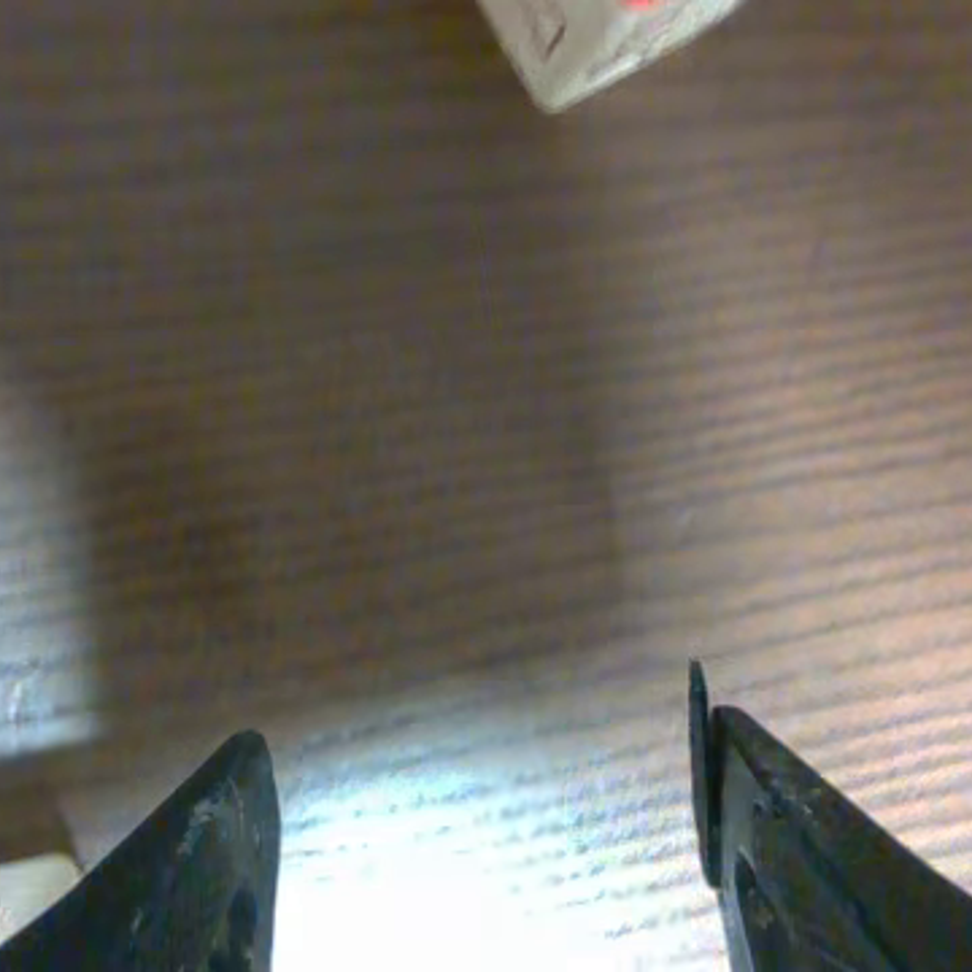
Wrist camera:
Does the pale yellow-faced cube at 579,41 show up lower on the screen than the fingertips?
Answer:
No.
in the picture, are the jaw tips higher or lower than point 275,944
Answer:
Higher.
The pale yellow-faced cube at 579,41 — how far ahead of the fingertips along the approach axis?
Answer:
1.4 inches.
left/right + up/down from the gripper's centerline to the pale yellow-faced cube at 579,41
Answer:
Right by 0.5 inches; up by 3.0 inches.
